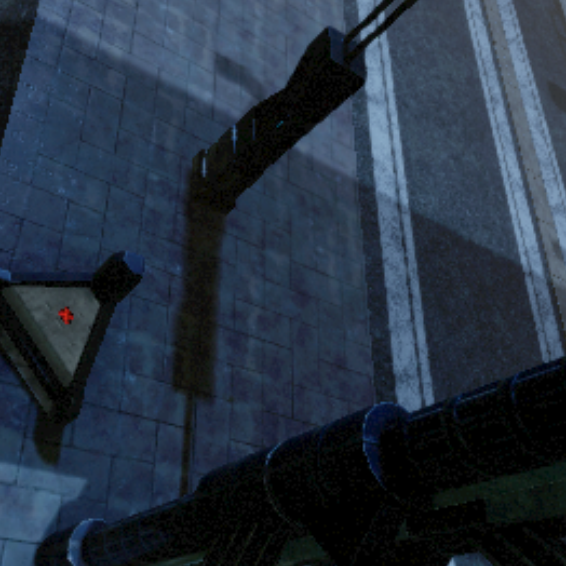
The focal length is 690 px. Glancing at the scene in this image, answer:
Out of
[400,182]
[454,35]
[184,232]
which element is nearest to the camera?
[184,232]

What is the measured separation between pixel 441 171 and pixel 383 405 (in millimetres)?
9705

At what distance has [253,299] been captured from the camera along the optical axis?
802 centimetres

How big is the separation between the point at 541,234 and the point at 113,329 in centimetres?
949

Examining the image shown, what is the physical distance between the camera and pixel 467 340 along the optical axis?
10.4 meters

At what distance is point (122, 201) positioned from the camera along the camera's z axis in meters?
7.38

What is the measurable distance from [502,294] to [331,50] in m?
6.47

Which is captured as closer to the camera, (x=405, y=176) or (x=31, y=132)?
(x=31, y=132)

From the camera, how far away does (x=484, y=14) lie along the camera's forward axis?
16.7 meters

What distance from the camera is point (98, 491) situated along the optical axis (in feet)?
19.3

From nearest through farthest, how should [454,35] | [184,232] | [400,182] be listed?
[184,232] < [400,182] < [454,35]

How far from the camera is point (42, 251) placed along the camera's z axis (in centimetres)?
649

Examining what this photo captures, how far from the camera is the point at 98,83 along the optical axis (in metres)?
7.90

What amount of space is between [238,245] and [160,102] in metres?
2.03

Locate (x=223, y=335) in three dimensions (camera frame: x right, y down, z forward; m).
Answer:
(-0.68, 0.57, 7.50)

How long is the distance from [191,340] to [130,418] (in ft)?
3.80

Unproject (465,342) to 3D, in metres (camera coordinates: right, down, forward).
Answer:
(2.62, 0.86, 10.38)

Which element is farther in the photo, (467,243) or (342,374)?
(467,243)

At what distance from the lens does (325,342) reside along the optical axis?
8.48 meters

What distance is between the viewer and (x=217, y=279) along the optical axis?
7.79 meters

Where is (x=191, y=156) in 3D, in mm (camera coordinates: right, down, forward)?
(-1150, -1550, 8371)

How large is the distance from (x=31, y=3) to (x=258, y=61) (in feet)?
11.0

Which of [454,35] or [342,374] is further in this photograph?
[454,35]
